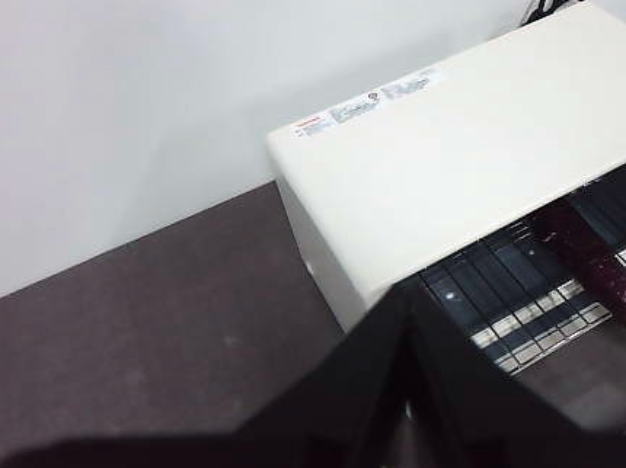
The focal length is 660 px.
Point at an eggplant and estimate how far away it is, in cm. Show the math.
Pixel: (561, 227)
Endpoints: (588, 292), (620, 262)
Apparent span = √((620 − 588)² + (292 − 262)²) = 44 px
Actual span ≈ 3.7 cm
Distance from the camera = focal length × actual span / apparent span = 660 × 3.7 / 44 = 55.5 cm
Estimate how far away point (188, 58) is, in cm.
69.9
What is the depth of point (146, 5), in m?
0.65
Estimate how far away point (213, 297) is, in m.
0.73
